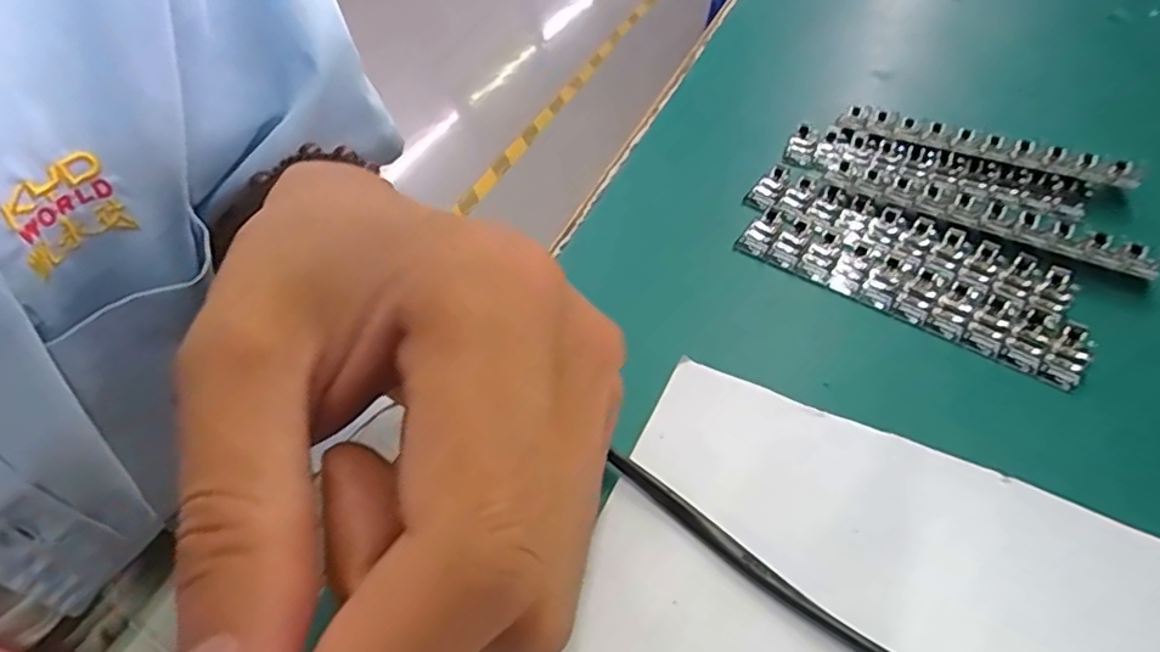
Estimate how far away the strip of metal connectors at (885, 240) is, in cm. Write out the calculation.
Endpoints: (745, 202), (1066, 312)
Real span ~ 11.9 cm
Span in pixels = sqrt((1066 - 745)**2 + (312 - 202)**2) = 339 px
Focal length ~ 690 px
Depth = focal length * real span / span in pixels = 690 * 11.9 / 339 = 24.2 cm
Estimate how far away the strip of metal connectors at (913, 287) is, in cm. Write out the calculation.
Endpoints: (758, 216), (1091, 356)
Real span ~ 11.9 cm
Span in pixels = sqrt((1091 - 758)**2 + (356 - 216)**2) = 361 px
Depth = focal length * real span / span in pixels = 690 * 11.9 / 361 = 22.7 cm
